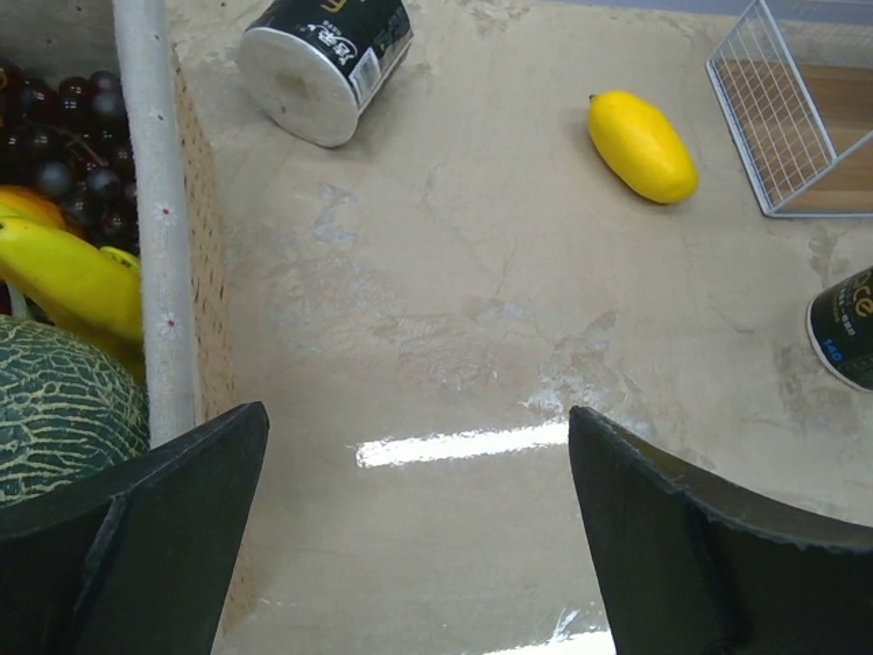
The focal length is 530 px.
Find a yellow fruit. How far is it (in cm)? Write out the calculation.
Location: (634, 137)
Edges: (592, 96), (690, 194)
Size in pixels = sqrt((690 - 592)^2 + (194 - 96)^2) = 139 px
Actual size: about 12.3 cm
Depth = focal length * actual size / size in pixels = 530 * 12.3 / 139 = 46.9 cm
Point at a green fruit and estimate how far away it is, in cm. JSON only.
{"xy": [74, 410], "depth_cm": 17.0}
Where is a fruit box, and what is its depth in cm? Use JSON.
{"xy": [59, 40], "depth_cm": 30.8}
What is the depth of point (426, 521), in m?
0.358
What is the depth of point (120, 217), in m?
0.320
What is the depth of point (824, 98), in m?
0.577
